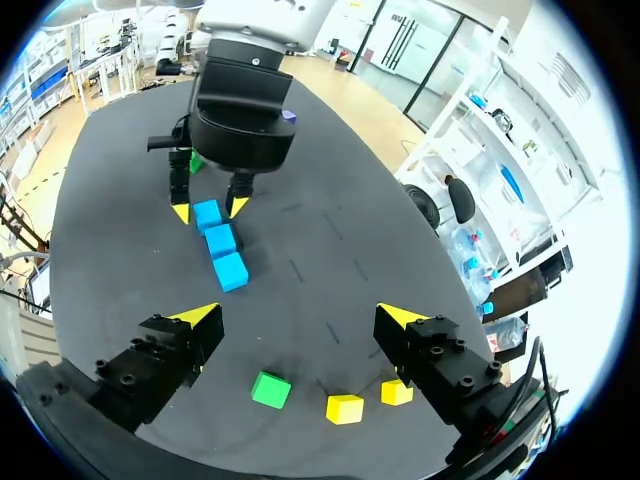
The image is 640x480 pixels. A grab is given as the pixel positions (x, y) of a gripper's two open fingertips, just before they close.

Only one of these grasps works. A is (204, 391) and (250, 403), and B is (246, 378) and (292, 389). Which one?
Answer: B

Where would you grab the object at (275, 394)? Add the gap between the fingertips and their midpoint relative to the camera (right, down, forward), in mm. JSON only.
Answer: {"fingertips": [[245, 378], [291, 394]], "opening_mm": 53, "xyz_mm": [-40, 162, 177]}

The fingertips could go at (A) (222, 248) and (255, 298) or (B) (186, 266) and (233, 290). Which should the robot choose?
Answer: A

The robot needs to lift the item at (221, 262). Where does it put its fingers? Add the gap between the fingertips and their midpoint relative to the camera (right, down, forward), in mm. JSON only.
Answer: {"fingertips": [[210, 282], [252, 268]], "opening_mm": 53, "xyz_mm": [-85, 48, 227]}

